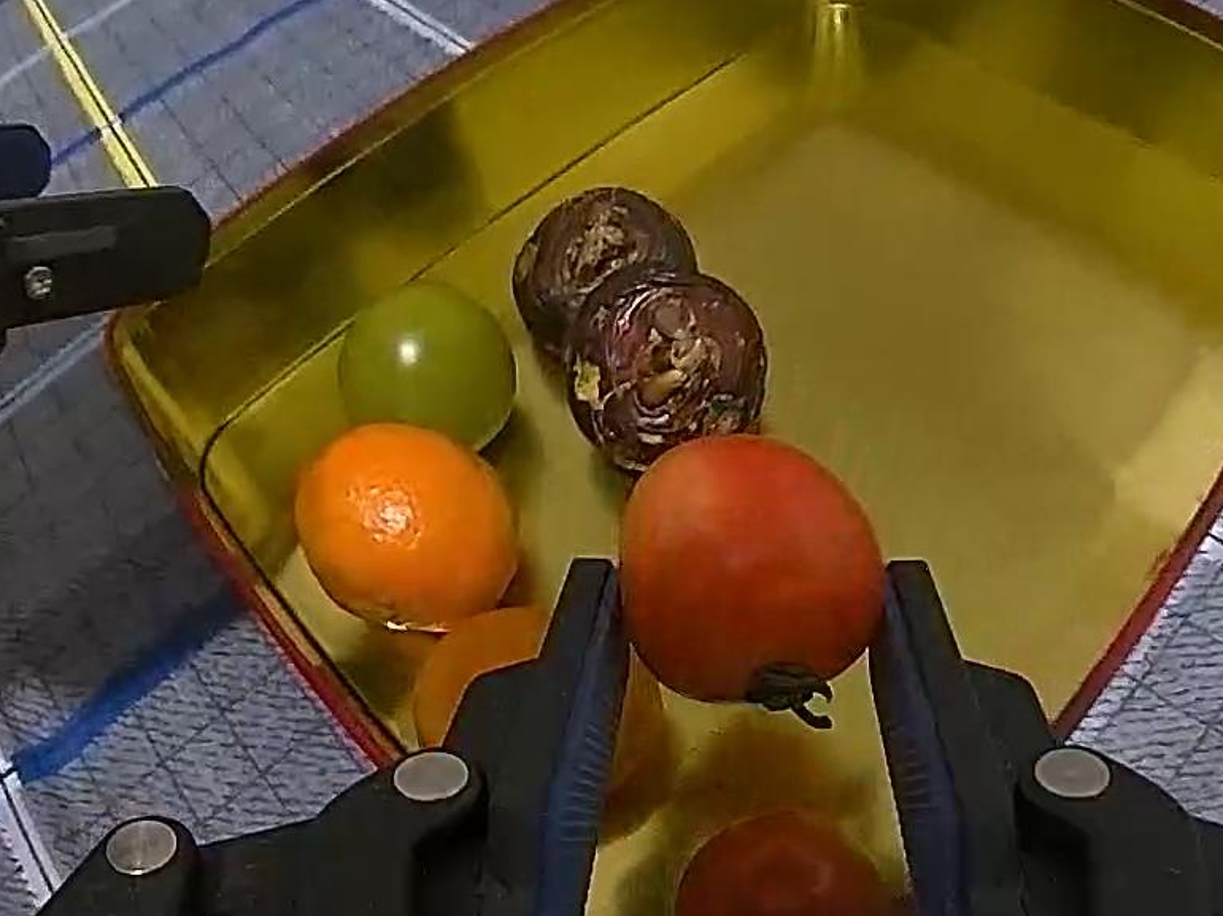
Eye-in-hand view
in the image, relative to the gold tin @ column 1071, row 26, is the red tomato @ column 753, row 565 left or right? Return JSON.
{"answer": "left"}
The red tomato @ column 753, row 565 wider than 0.5 inches? Return JSON.
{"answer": true}
Tell me whether the gold tin @ column 1071, row 26 has to head closer to the camera or farther from the camera to reach the red tomato @ column 753, row 565. Return JSON.
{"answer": "closer"}
What vertical direction in the picture is the red tomato @ column 753, row 565 from the gold tin @ column 1071, row 26, up or down? Return JSON.
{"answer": "down"}
